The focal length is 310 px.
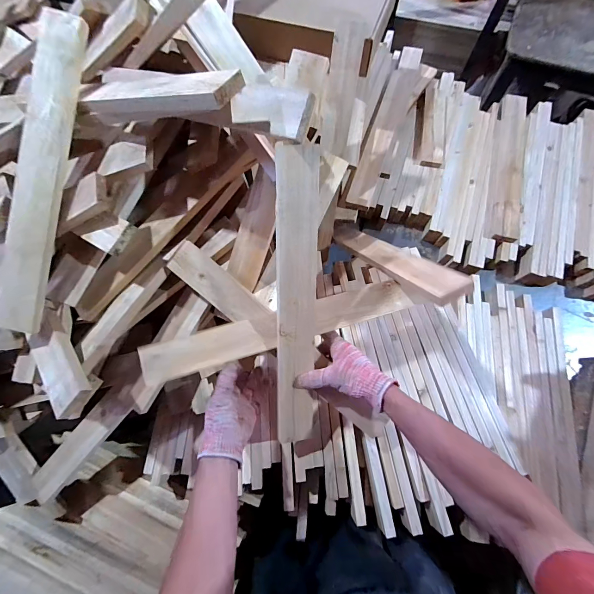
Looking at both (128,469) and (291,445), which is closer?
(291,445)

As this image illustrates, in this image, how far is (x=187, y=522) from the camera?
0.400 metres

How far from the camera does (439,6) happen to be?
124.1 centimetres

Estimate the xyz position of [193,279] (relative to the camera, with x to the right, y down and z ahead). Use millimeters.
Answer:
(-183, -31, 550)

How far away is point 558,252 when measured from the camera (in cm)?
77.5

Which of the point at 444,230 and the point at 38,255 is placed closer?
the point at 38,255

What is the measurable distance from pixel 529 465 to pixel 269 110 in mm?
822

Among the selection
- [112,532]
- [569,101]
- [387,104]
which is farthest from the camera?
[569,101]

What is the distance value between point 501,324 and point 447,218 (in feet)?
0.981

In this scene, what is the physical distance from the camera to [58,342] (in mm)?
497

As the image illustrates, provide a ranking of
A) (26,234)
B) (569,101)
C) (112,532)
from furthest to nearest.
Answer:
(569,101), (112,532), (26,234)

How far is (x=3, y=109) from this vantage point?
62.2 centimetres

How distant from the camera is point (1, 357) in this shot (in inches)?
27.11

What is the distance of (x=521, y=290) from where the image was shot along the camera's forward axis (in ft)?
2.487

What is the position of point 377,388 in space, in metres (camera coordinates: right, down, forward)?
(0.125, 0.142, 0.483)

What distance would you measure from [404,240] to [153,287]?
64.4cm

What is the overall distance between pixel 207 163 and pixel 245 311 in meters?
0.260

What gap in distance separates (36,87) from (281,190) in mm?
404

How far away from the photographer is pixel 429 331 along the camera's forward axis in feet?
2.199

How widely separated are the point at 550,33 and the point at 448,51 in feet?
1.149

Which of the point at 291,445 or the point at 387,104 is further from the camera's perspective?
the point at 387,104

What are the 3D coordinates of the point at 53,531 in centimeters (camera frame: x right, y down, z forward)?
(-51.0, 49.0, 65.0)

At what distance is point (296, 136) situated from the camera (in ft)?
1.325
